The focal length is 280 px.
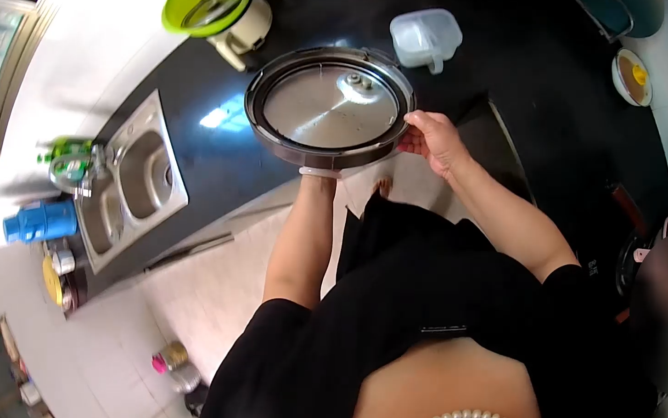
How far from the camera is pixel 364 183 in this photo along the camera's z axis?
1.303m

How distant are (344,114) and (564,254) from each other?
0.379 metres

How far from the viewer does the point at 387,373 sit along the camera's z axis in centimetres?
16.9

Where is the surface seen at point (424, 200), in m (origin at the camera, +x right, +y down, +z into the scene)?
(0.420, -0.042, 1.256)

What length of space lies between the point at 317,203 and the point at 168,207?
0.540 metres

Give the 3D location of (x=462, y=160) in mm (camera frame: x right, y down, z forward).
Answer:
(167, -64, 338)

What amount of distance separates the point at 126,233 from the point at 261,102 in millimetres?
725

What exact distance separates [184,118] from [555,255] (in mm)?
850

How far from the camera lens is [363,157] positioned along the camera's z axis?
0.392 meters

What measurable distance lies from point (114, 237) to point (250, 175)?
833 millimetres

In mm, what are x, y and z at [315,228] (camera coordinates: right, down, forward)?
(-27, 28, 412)

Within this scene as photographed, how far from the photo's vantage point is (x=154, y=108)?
2.304 feet

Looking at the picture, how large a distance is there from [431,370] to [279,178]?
53.5cm

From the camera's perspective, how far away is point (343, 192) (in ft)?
4.319

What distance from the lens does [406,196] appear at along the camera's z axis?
1.264 meters

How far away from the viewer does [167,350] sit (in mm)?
1547

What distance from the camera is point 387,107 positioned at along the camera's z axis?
44.1 centimetres

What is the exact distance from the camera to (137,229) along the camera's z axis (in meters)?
0.745
